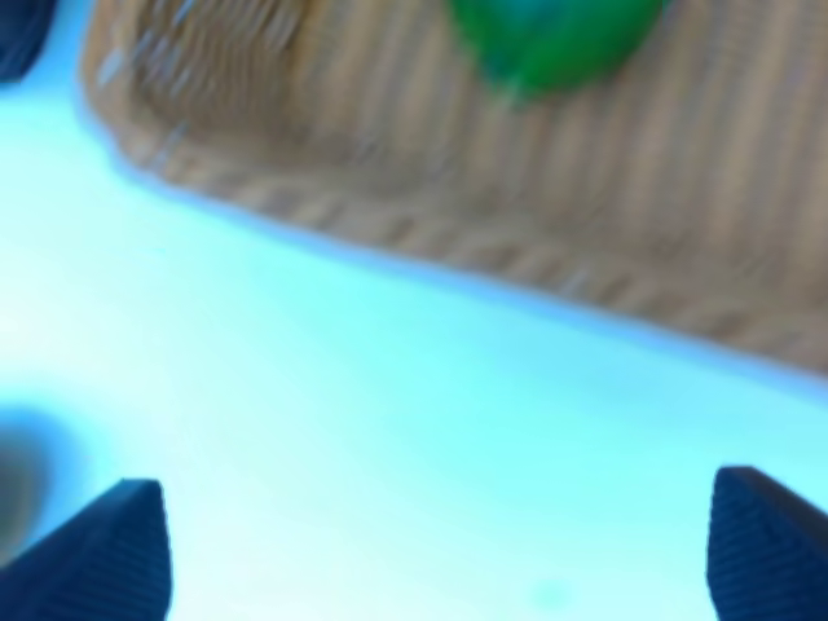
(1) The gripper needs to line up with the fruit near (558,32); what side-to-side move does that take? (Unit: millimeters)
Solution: Right: 42 millimeters.
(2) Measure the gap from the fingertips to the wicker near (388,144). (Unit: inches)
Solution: About 6.6 inches.
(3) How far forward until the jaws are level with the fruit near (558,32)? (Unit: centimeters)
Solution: About 13.8 centimeters.
